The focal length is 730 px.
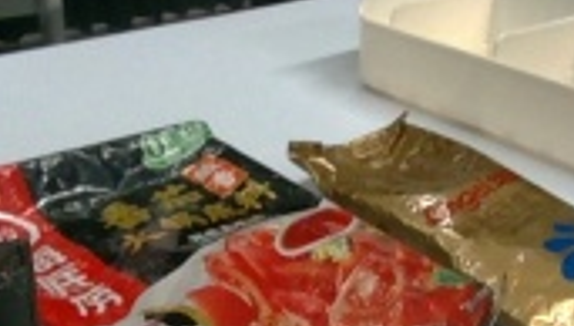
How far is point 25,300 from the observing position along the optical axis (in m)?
0.08

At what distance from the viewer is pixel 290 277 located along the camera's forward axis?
0.860 feet

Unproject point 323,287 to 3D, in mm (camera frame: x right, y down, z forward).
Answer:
(13, 44, 256)

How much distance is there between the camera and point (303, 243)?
0.927 feet

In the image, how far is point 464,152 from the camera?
0.36 m

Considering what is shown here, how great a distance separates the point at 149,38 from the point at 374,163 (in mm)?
280

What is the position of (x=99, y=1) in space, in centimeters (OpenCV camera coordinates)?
(-63.5, -54.1, 260.5)

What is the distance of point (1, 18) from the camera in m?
1.92

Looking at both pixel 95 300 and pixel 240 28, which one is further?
pixel 240 28

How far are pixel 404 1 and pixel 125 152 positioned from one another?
27.1 centimetres

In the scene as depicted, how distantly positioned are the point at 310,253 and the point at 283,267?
0.01 meters

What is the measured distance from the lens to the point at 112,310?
0.24 m

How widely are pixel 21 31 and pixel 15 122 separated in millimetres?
1852

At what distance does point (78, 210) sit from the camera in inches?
12.73

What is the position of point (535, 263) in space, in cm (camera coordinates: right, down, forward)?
(10.3, 4.1, 29.2)

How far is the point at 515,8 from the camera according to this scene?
0.56 metres

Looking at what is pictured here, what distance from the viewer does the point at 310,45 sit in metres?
0.61

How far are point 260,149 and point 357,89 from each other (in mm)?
128

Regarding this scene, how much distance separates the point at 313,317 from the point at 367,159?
14.9cm
